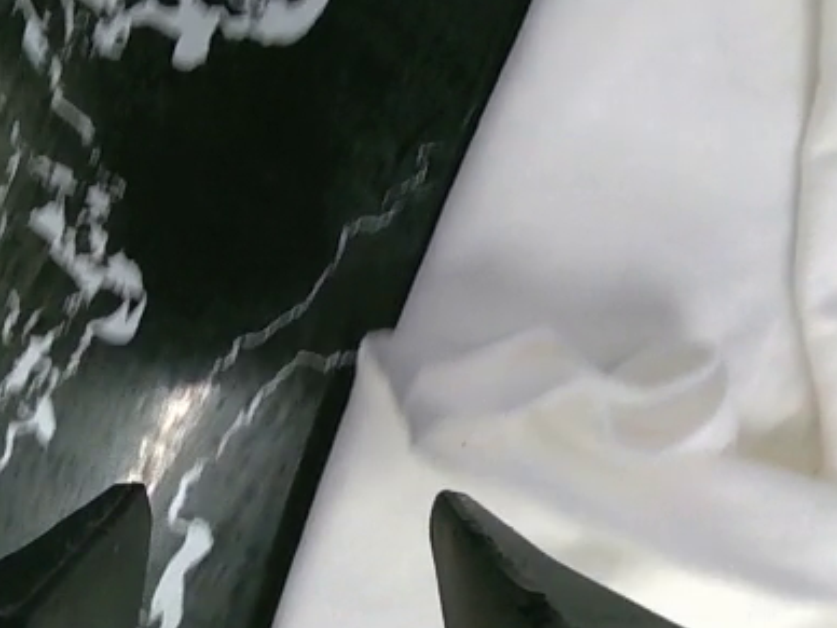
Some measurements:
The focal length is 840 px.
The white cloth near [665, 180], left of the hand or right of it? I'd say right.
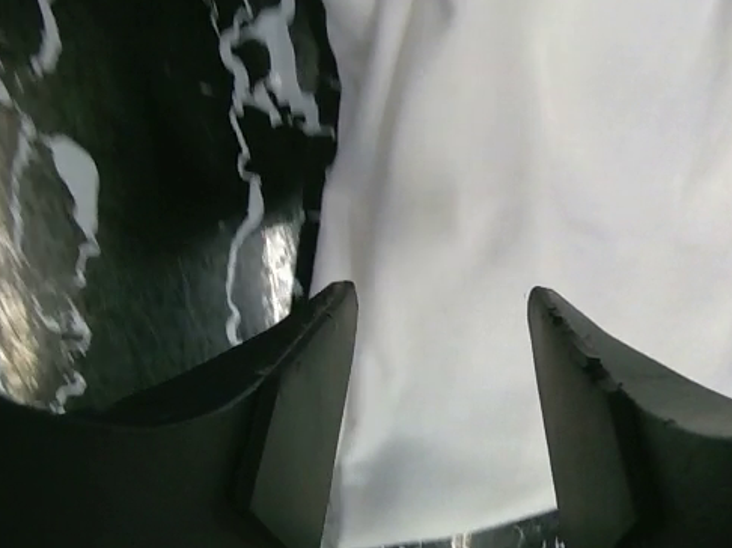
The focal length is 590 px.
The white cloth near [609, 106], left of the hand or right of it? I'd say right.
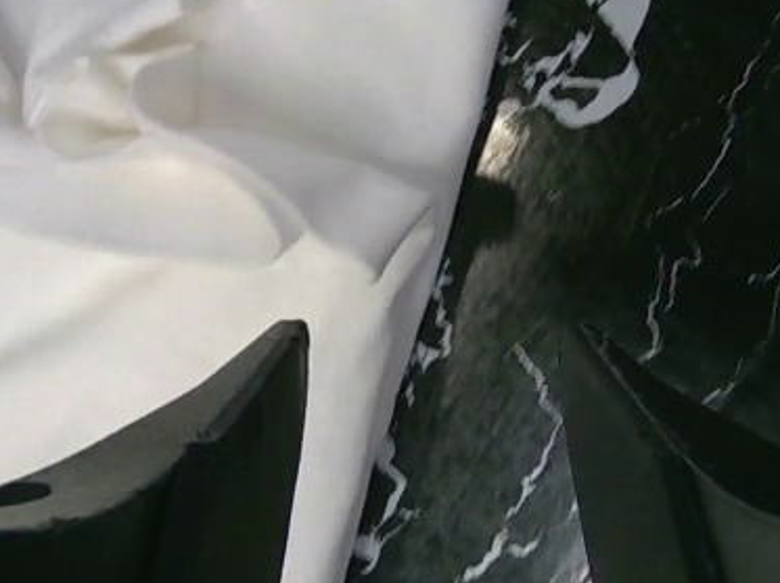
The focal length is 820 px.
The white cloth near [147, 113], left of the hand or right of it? I'd say left.
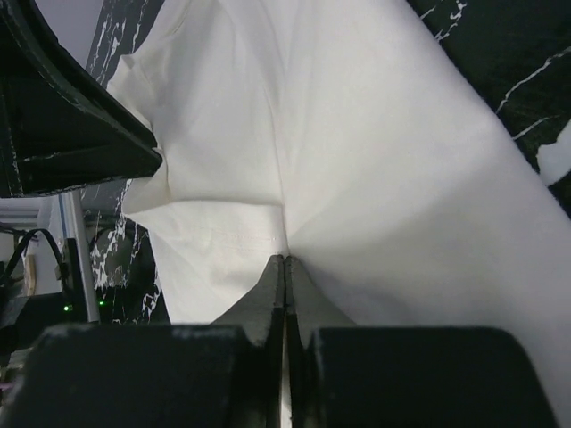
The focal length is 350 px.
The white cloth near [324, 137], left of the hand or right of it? I'd say right.
